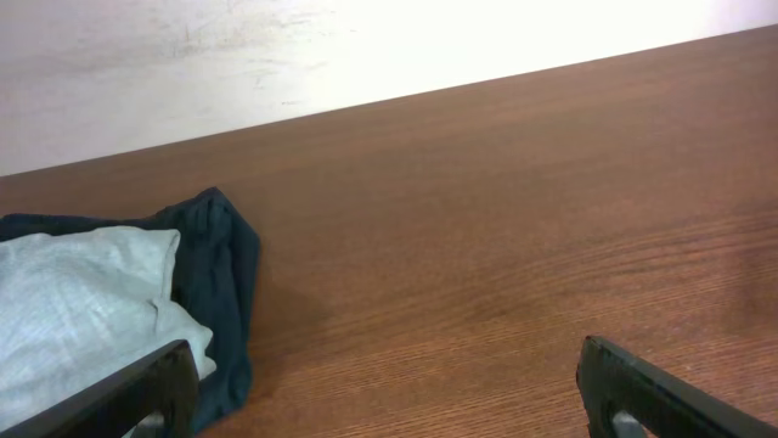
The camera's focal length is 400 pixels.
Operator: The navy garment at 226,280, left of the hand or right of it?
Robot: left
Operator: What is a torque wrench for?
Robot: It tightens bolts or nuts to a set torque.
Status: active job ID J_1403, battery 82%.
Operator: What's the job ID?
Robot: The active job ID is J_1403.
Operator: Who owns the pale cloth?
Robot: The photo can't tell me who owns it.
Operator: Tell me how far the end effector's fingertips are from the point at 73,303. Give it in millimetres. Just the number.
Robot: 212
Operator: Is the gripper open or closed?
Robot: The gripper is open, with its two fingers well apart.
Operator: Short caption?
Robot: Folded fabric on a brown wooden surface
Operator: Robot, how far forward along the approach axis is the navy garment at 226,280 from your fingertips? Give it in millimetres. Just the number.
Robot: 175
